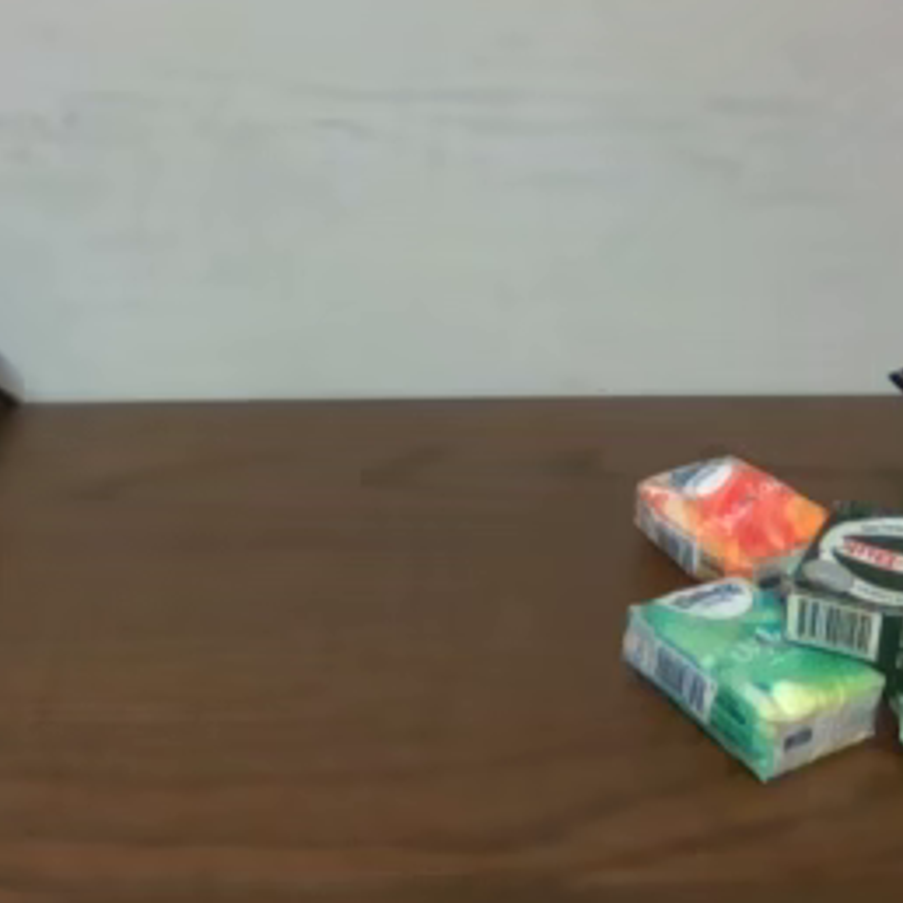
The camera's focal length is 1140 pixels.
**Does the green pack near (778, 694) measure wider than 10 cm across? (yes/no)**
No

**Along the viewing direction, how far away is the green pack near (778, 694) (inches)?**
14.0 in

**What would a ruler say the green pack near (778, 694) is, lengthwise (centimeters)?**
7.6 cm

